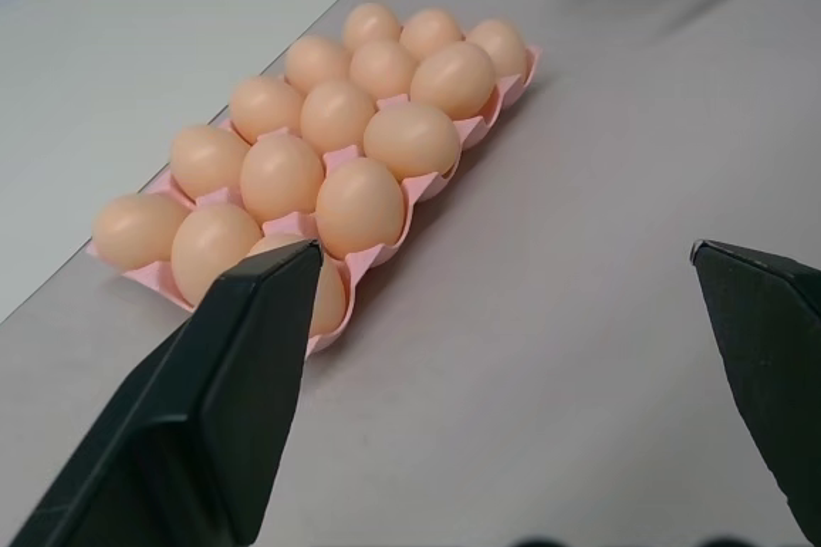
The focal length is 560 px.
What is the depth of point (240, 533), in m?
0.07
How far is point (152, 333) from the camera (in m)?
0.26
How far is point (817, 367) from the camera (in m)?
0.07
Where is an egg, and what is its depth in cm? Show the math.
Location: (361, 198)
Opposite edges: (316, 217), (402, 193)
Size in the image = √((402 − 316)² + (217 − 193)²) = 89 px
Physical size ≈ 3.9 cm
Depth = focal length × physical size ÷ size in the image = 560 × 3.9 ÷ 89 = 24.5 cm
